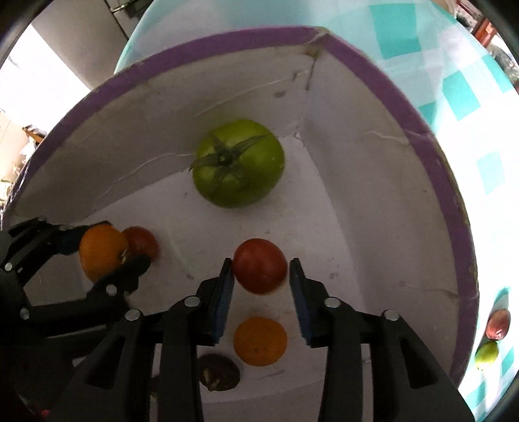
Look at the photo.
What's the grasp width for the red tomato at (259,266)? No need to be exact.
3 cm
What's the camera depth reading for the red tomato at (259,266)? No need to be exact.
10 cm
For the log: distance between the green tomato at (238,162) and the orange fruit at (102,252)? No need to be exact.
11 cm
How far does the camera sit from the orange fruit? No need to be exact.
10 cm
